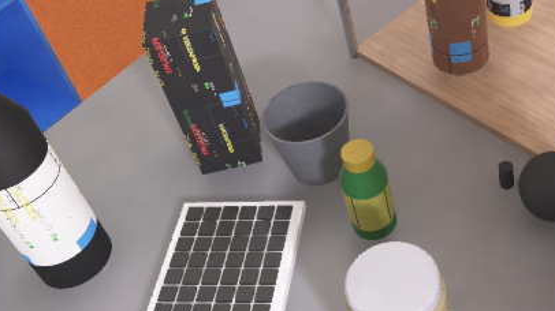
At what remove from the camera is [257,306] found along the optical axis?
72.9cm

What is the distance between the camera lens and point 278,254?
76.3 cm

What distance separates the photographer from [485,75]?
869 millimetres

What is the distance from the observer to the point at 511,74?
2.823 feet

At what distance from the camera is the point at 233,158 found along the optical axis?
0.870 meters

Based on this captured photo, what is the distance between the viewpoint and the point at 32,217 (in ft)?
2.447

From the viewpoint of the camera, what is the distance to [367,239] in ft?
2.522
